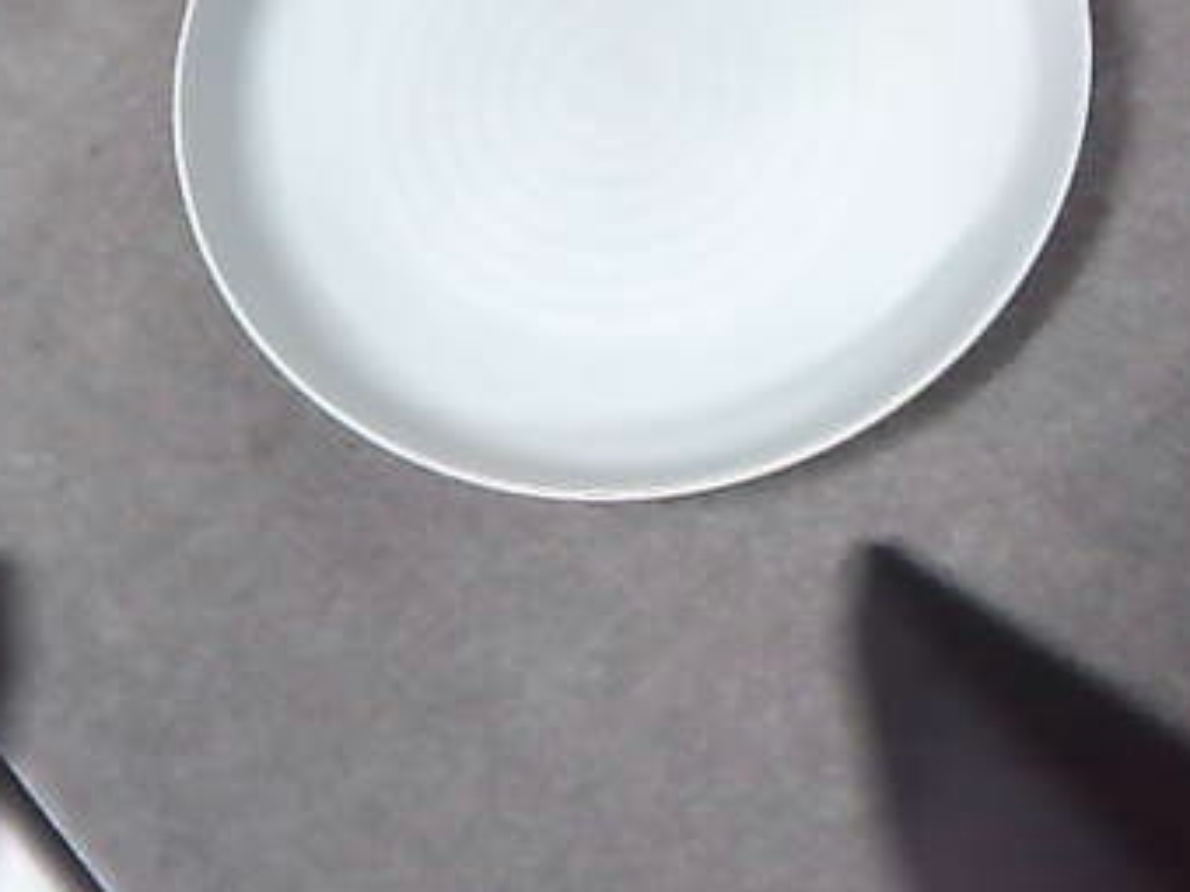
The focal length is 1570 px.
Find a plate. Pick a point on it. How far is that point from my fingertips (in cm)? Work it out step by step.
Where the fingertips would meet: at (439, 597), depth ≈ 12.3 cm
Plate: at (635, 64), depth ≈ 33.5 cm
Forward = object depth - fingertip depth = 33.5 - 12.3 = 21.2 cm
Right of the fingertips ≈ 4.3 cm
Down from the fingertips ≈ -6.3 cm
Distance = sqrt(forward^2 + right^2 + down^2) = sqrt(21.2^2 + 4.3^2 + (-6.3)^2) = 22.5 cm
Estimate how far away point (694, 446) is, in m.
0.30
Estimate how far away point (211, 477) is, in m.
0.33
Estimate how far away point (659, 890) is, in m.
0.28
